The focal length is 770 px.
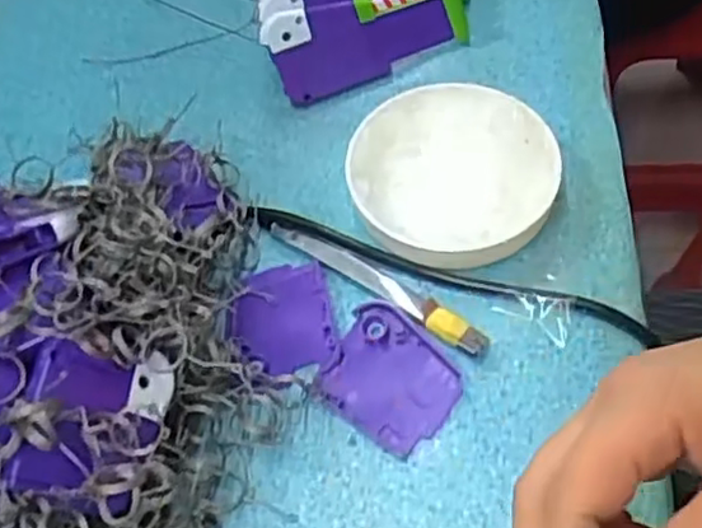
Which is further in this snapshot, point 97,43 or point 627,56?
point 627,56

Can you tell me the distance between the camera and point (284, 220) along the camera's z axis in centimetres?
40.3

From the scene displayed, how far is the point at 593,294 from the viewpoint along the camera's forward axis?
1.202ft

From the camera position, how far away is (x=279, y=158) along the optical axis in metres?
0.435

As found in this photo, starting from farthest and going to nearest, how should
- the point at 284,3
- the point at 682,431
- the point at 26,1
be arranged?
1. the point at 26,1
2. the point at 284,3
3. the point at 682,431

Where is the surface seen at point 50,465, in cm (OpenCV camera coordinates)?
(-10.3, 6.8, 29.6)

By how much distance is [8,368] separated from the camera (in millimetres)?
312

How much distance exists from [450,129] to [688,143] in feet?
3.608

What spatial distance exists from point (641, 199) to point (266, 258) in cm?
79.8

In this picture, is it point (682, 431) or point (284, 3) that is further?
point (284, 3)

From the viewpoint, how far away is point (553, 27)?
462mm

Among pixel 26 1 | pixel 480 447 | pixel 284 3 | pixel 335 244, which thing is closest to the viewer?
pixel 480 447

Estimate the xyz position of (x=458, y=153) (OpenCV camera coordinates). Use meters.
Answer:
(0.056, -0.057, 0.392)

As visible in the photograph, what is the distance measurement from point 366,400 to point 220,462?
6.7 cm

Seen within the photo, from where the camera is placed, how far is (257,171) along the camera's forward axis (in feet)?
1.413

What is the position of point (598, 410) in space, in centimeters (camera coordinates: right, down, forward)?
(7.7, 4.5, 23.8)

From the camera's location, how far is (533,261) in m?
0.378

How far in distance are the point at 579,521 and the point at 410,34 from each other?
0.308m

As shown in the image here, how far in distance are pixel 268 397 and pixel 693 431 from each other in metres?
0.194

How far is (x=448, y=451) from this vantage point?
13.49 inches

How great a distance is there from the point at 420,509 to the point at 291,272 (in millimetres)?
129

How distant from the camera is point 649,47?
2.781 feet

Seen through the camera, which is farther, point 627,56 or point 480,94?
point 627,56
